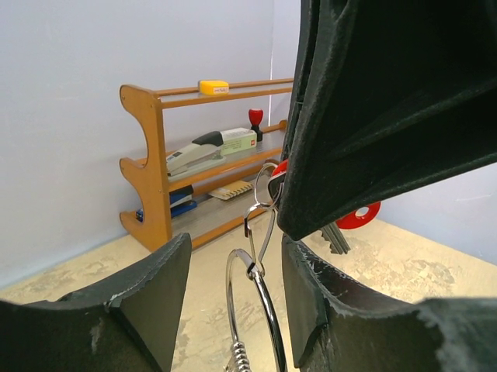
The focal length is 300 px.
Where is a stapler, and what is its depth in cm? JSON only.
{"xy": [200, 155], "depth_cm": 56.5}
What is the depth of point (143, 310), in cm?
7.9
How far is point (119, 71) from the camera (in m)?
0.560
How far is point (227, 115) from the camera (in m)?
0.791
